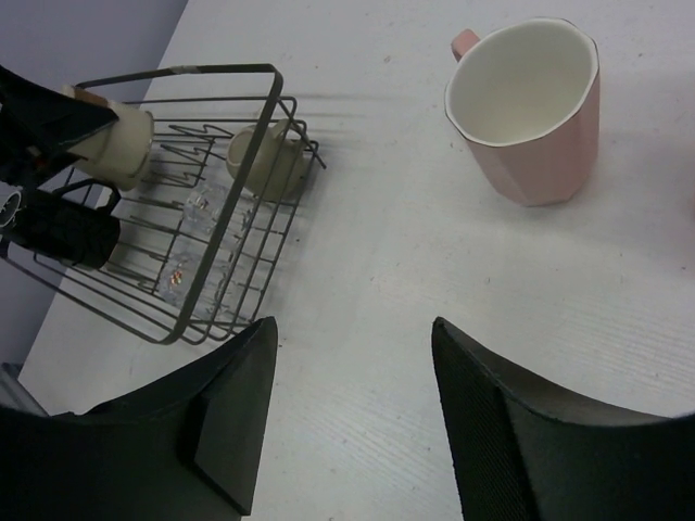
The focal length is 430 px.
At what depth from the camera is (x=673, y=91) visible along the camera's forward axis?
11.75 inches

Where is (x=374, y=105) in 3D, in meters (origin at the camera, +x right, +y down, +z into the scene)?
(0.018, -0.166, 0.438)

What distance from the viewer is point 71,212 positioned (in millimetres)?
521

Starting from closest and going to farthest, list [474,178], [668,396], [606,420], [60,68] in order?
[606,420], [668,396], [474,178], [60,68]

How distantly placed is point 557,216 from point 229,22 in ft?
1.877

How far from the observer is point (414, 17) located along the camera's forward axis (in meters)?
0.445

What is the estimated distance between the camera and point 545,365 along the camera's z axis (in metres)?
0.290

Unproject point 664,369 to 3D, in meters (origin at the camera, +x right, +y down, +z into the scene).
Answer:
(0.187, 0.062, 0.257)

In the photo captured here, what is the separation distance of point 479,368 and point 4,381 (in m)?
0.802

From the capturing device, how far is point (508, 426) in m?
0.075

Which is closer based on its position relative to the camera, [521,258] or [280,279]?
[521,258]

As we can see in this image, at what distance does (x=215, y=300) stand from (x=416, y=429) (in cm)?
20.2

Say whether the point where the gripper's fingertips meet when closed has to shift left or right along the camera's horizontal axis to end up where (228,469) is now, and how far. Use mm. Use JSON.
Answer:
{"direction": "left", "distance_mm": 28}

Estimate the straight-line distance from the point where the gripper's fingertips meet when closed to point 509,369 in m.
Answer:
0.064

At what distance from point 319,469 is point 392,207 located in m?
0.234

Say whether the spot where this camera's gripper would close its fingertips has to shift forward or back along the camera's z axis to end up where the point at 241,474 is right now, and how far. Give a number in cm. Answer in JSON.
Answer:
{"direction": "back", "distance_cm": 4.3}

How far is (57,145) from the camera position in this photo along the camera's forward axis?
374mm

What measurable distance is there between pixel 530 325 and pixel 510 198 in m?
0.094

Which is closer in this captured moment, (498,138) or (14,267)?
(498,138)

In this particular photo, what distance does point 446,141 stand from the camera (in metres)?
0.381

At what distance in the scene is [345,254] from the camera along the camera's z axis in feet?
1.315

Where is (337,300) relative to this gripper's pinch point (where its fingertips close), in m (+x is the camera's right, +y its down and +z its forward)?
(-0.016, 0.012, 0.242)

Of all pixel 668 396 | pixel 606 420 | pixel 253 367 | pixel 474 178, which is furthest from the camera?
pixel 474 178

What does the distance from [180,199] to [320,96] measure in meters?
0.233

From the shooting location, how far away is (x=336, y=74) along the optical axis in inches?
18.92

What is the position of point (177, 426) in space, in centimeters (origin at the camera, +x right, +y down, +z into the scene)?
(-3.0, 2.7, 7.1)

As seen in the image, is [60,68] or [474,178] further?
[60,68]
